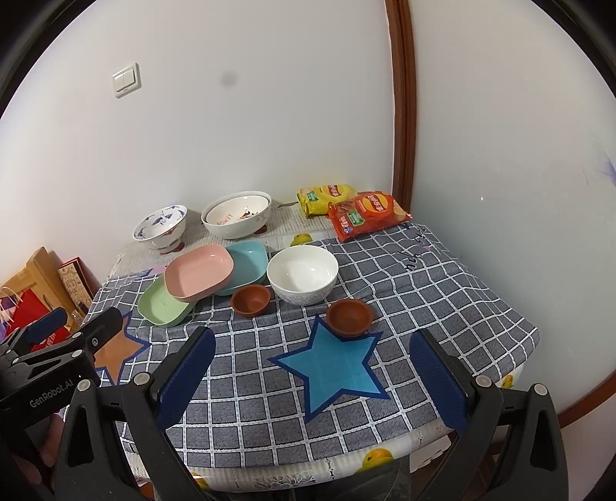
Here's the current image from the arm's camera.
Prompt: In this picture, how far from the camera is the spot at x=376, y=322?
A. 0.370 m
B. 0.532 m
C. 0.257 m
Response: A

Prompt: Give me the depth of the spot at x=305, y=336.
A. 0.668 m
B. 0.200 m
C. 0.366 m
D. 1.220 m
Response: C

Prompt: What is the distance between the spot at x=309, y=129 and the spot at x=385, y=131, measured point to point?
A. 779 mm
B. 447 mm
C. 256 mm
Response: C

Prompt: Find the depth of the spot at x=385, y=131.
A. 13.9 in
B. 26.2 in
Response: B

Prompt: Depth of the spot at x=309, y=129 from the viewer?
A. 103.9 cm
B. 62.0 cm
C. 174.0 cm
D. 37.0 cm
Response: B

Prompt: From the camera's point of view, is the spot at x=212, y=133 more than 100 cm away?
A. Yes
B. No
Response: B

